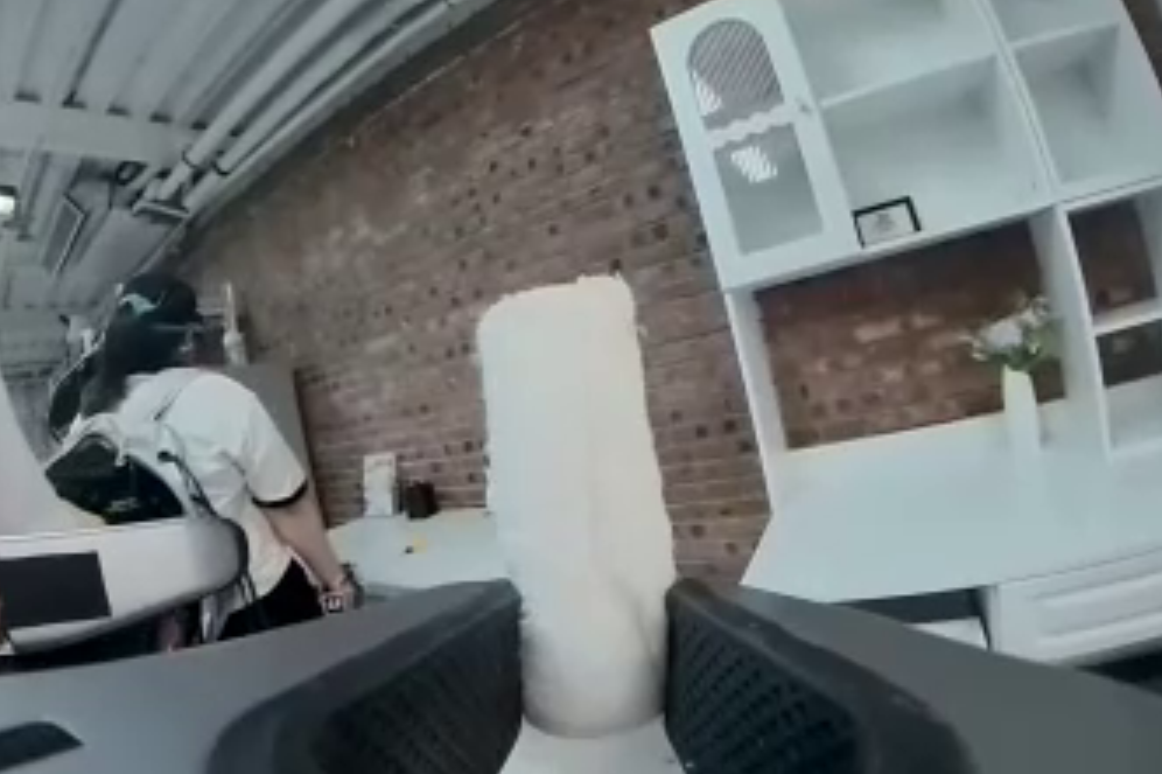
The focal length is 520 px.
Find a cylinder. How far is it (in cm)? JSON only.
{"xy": [572, 488], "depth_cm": 10.3}
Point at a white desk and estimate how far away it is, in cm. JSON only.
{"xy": [1065, 481], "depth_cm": 77.8}
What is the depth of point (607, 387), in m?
0.107
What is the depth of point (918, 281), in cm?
119.1
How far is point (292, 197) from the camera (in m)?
2.367
